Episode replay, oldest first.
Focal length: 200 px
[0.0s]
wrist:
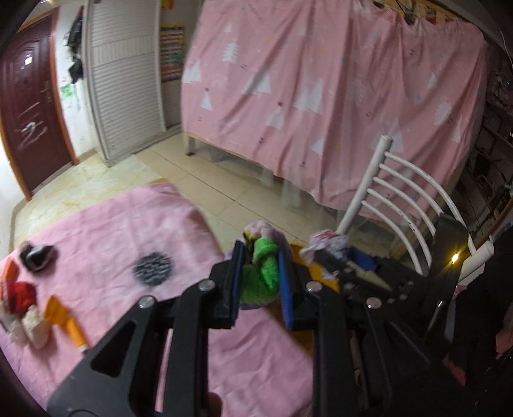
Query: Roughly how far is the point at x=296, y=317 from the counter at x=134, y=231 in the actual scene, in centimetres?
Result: about 25.8 centimeters
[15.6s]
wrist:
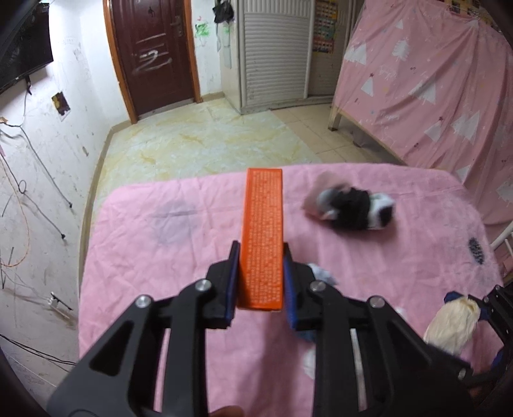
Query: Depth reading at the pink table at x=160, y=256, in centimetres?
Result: about 16.1 centimeters
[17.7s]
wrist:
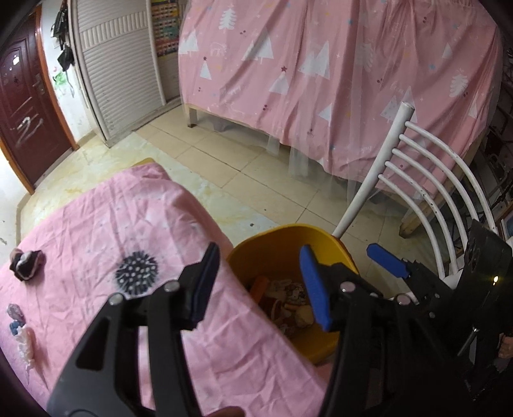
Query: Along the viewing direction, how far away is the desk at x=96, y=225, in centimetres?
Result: about 19.1 centimeters
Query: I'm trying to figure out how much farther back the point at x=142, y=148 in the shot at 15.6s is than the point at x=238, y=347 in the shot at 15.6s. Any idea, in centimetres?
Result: about 143.1 centimeters
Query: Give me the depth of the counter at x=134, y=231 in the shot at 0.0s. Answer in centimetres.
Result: about 23.8 centimeters
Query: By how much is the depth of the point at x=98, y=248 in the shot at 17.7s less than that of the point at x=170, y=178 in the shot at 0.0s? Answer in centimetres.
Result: 135.5 centimeters
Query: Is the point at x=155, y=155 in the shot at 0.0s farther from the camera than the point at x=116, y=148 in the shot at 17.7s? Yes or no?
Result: yes
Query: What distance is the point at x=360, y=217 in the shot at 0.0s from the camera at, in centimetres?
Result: about 107.6 centimeters
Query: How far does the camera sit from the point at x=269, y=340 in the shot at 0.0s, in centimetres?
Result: about 16.4 centimeters
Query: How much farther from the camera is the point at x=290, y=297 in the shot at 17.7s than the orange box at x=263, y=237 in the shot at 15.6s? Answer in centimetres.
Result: 33.8 centimeters
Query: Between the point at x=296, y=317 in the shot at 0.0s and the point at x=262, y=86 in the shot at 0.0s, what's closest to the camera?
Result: the point at x=296, y=317 in the shot at 0.0s
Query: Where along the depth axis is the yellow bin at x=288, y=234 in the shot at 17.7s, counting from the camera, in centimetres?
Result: about 35.6 centimeters
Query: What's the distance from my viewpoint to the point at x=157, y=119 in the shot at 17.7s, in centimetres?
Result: about 179.0 centimeters
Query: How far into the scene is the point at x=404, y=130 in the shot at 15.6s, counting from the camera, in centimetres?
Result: about 100.7 centimeters
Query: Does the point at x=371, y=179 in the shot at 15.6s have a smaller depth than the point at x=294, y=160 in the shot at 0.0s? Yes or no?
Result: yes
